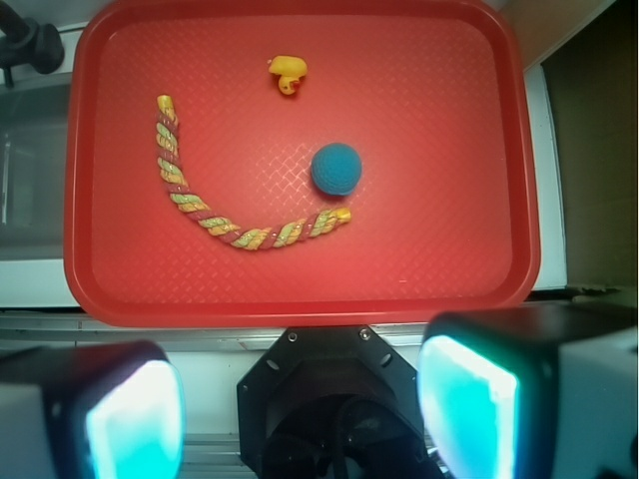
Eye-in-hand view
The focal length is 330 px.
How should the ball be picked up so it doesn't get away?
Grip it gently from both sides so it doesn't roll.
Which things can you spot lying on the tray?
There is a small yellow duck, a blue ball and a twisted multicoloured rope-like object.
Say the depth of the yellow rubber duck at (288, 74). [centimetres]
27.0 cm
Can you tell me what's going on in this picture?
A robot's camera looks down at a red tray holding a few small colourful items, with parts of the gripper visible at the bottom.
